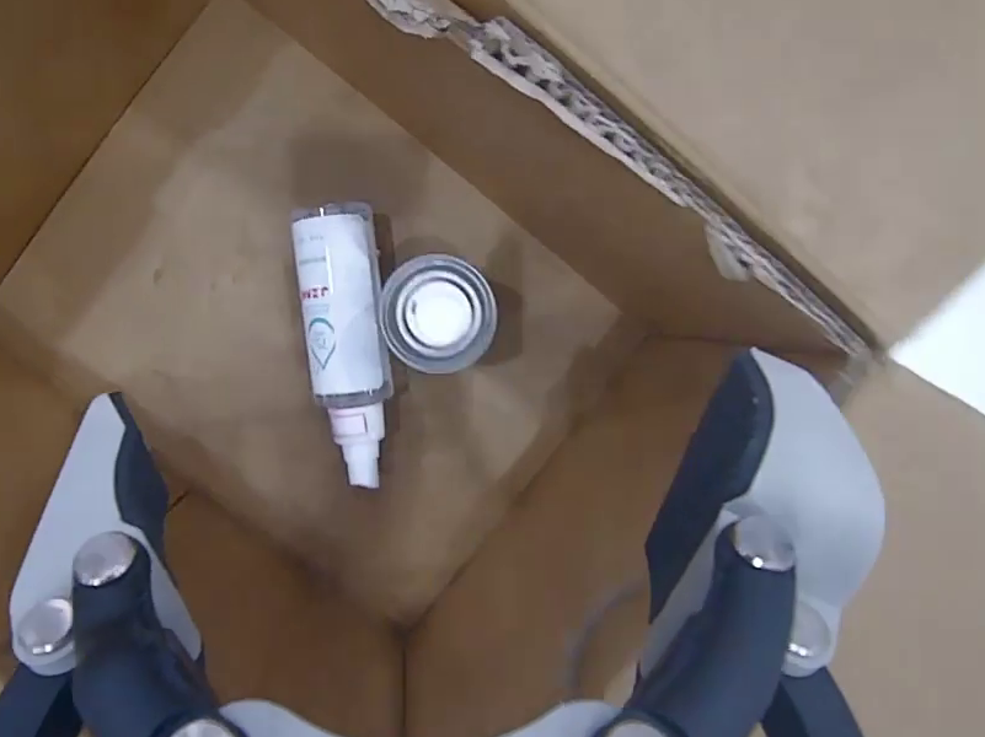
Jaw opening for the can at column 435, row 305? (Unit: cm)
4.2 centimeters.
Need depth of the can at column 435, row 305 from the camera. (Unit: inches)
8.3 inches.
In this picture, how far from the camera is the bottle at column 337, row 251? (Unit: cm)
27.5 centimeters.
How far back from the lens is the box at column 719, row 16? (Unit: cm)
14.9 centimeters.
